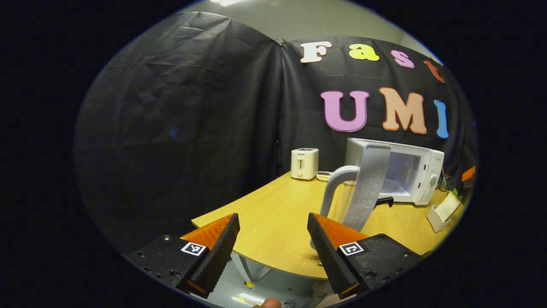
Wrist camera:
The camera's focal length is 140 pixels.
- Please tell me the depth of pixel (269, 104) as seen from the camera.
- 847mm, roughly.
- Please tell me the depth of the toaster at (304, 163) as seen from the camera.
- 680mm, roughly.
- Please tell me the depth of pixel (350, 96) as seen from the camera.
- 662mm, roughly.
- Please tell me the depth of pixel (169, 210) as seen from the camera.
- 395mm, roughly.
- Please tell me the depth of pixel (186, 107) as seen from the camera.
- 433mm, roughly.
